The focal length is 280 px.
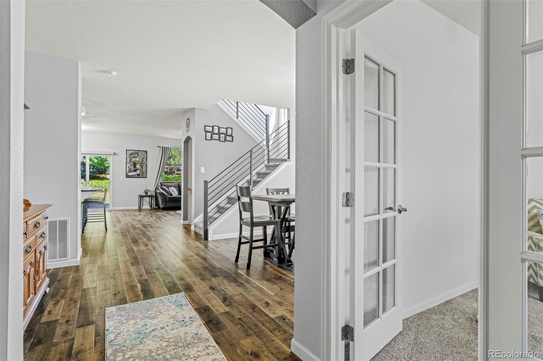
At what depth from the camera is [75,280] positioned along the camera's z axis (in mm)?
3014

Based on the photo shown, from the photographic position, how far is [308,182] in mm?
1700

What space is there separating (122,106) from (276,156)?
3580mm

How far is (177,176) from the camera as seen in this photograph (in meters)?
11.2

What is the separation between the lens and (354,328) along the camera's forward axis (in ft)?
5.17

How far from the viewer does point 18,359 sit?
87cm

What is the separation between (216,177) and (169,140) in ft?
18.8

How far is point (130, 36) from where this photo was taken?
297 cm

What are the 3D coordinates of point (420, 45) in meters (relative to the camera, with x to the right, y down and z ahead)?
(1.21, -1.10, 2.30)

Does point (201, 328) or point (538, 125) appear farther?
point (201, 328)

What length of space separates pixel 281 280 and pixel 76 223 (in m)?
2.70

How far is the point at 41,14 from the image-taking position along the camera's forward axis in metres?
2.56

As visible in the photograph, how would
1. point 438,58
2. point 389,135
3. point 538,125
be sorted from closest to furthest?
point 538,125, point 389,135, point 438,58

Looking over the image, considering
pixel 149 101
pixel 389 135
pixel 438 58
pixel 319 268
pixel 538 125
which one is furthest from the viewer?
pixel 149 101

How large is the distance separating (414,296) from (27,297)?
299cm

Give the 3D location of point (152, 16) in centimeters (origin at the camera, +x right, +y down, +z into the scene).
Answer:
(-110, -152, 262)

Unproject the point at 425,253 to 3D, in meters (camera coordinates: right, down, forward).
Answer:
(1.27, 0.61, 2.35)

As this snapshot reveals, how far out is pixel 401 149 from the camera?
1.99m

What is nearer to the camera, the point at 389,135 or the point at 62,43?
the point at 389,135

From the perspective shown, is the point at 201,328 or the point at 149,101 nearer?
the point at 201,328

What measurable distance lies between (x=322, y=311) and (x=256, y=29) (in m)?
2.64

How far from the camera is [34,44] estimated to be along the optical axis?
10.3 ft

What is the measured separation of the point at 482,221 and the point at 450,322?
1637 millimetres
